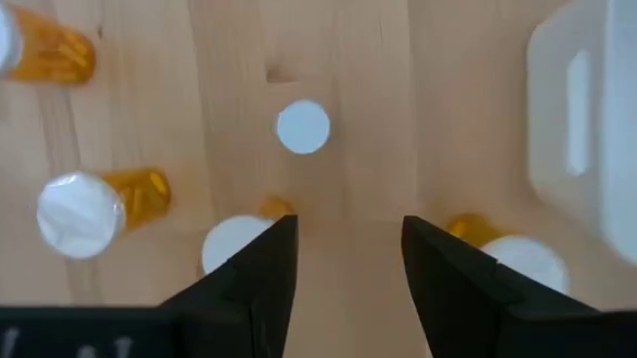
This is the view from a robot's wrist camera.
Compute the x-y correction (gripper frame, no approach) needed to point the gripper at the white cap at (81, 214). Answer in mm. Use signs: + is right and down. (-131, 28)
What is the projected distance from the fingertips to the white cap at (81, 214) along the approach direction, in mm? 63
